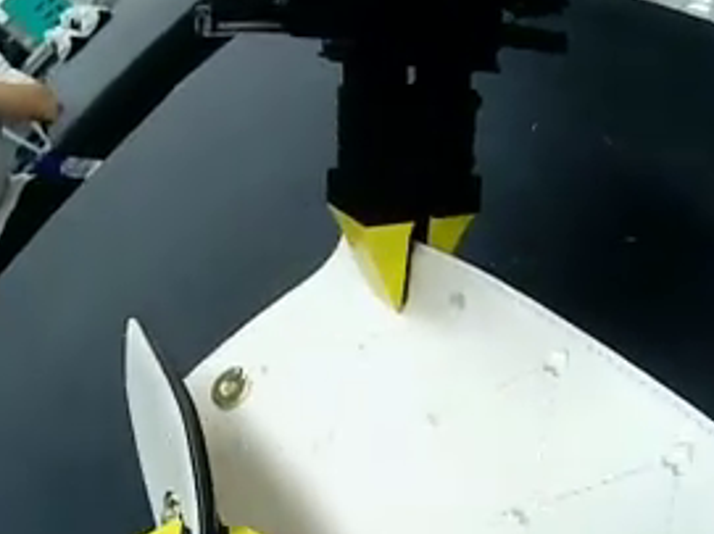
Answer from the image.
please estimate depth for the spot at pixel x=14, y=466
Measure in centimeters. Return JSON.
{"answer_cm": 33.4}
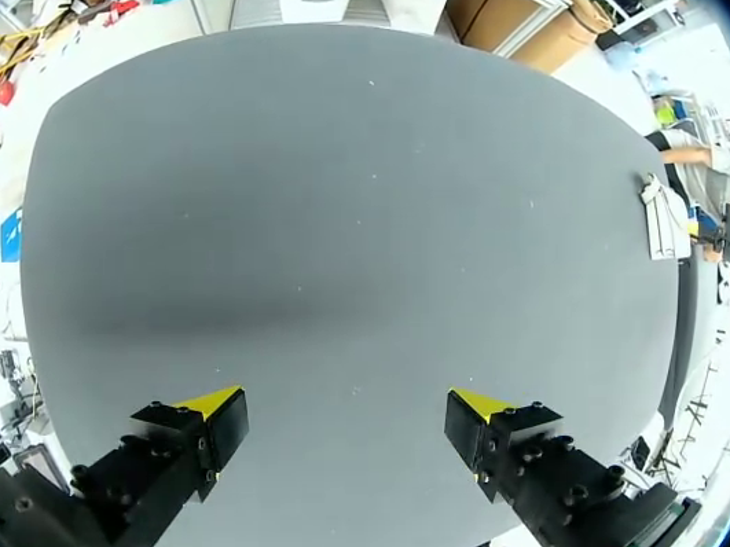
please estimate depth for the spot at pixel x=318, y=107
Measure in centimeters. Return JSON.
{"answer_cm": 21.9}
